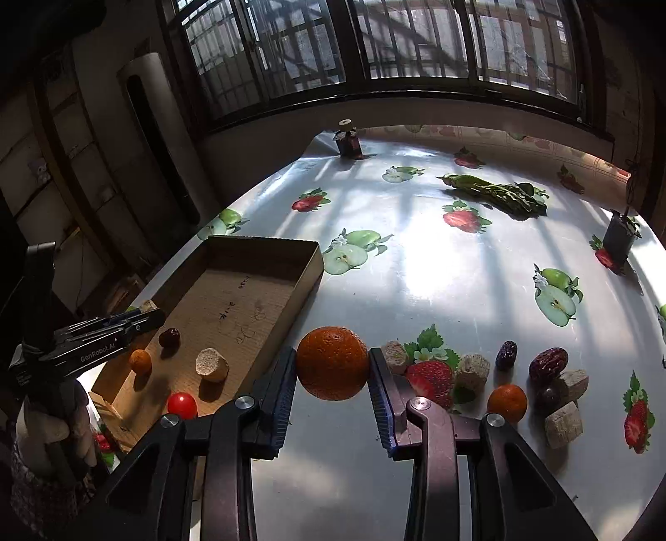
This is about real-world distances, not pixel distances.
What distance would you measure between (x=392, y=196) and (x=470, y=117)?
0.91 meters

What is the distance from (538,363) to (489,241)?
0.18m

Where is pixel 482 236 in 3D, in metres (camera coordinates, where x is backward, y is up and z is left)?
(-0.289, 0.067, -0.202)

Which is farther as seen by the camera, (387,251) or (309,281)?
(387,251)

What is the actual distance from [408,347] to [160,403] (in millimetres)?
265

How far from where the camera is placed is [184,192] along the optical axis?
1564 mm

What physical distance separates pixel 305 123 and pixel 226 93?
3.036 ft

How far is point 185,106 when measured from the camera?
1.38 metres

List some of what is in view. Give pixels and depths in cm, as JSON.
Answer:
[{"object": "orange", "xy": [331, 363], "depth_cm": 10.3}, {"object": "cardboard tray", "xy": [265, 243], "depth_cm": 31.9}, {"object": "counter", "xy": [436, 267], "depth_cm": 27.0}]

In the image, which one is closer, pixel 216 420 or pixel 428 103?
pixel 216 420

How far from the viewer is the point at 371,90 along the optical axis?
1.04m

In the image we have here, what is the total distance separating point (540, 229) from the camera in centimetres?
27.5

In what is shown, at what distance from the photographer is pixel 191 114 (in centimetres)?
143.4

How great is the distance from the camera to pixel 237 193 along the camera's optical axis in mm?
1847

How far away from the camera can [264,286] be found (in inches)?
11.98

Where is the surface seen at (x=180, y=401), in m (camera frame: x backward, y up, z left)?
(-0.184, -0.102, 0.133)

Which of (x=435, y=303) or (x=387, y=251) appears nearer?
(x=435, y=303)

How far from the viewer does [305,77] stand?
3.715ft
